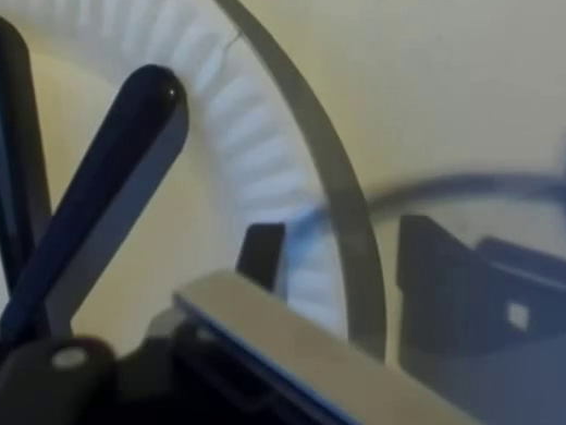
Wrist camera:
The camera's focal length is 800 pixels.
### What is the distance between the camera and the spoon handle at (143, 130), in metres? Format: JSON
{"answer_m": 0.216}

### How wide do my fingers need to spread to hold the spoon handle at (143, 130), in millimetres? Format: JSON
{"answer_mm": 21}

